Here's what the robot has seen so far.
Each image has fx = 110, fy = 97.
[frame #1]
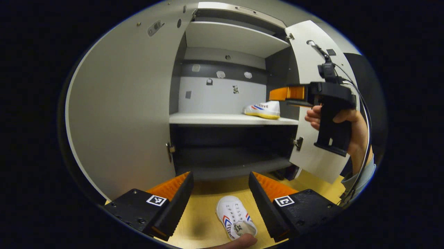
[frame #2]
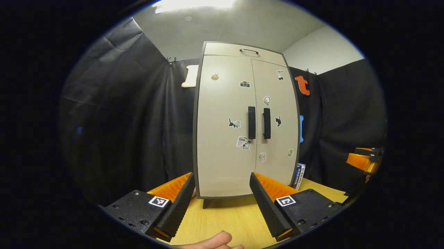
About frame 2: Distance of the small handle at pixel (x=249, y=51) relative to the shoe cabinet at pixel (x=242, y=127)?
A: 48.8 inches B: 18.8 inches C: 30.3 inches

B

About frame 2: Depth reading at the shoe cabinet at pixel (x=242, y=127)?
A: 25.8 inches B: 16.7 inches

B

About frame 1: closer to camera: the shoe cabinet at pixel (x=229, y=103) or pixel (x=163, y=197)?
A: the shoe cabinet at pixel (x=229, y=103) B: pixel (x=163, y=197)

B

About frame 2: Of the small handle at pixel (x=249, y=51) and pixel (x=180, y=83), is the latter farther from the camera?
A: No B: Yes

B

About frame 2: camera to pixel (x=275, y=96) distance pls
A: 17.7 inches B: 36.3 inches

A

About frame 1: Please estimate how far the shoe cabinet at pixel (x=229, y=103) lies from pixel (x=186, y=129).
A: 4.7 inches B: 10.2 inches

B

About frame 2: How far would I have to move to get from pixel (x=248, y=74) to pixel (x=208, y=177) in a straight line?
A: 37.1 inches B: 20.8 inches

B

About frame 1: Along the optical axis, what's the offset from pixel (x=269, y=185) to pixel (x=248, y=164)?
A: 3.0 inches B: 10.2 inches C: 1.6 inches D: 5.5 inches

B

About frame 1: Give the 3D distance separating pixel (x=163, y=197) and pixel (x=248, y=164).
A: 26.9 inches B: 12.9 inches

B

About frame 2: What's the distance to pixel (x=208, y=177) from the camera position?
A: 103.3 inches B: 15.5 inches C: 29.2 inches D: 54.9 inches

B

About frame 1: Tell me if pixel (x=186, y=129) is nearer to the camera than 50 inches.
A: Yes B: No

A

